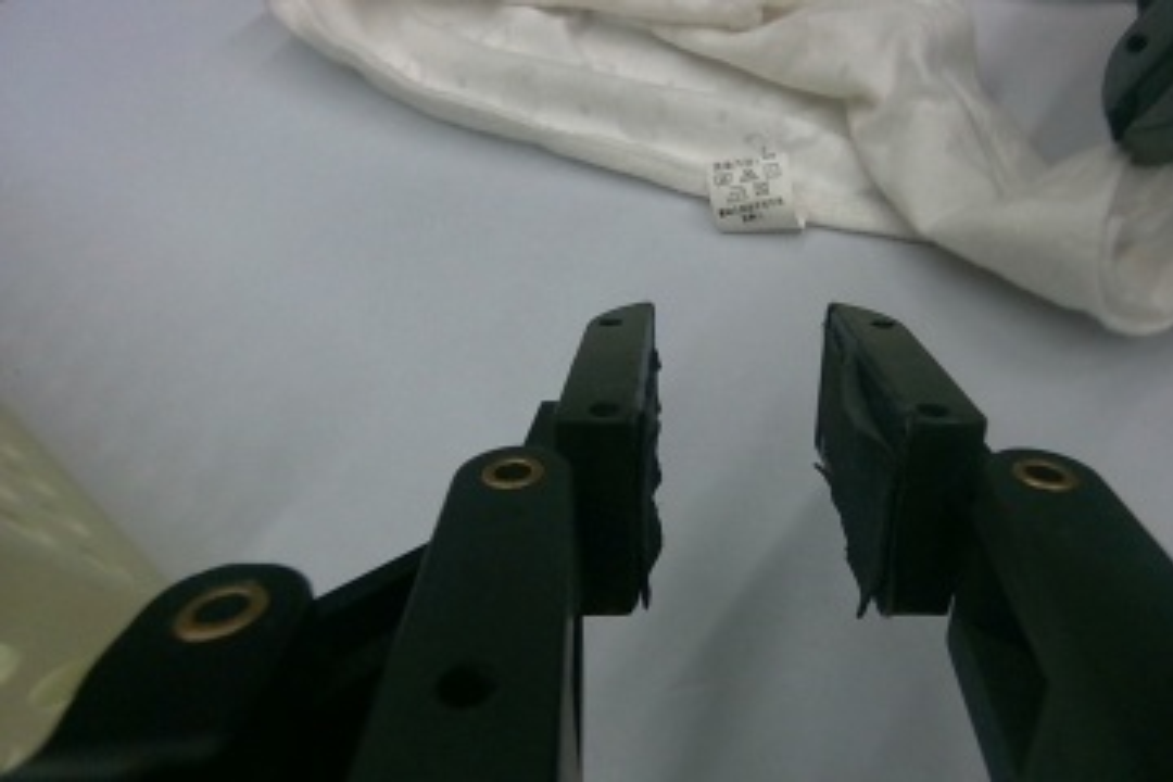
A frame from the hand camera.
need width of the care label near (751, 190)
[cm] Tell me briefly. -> Looks like 2.1 cm.
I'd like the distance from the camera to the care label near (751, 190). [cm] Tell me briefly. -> That's 17.7 cm.
